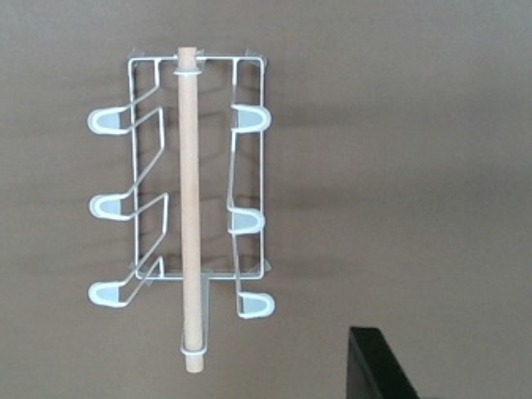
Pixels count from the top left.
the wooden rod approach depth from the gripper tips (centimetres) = 27.9
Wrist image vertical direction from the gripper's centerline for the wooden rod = up
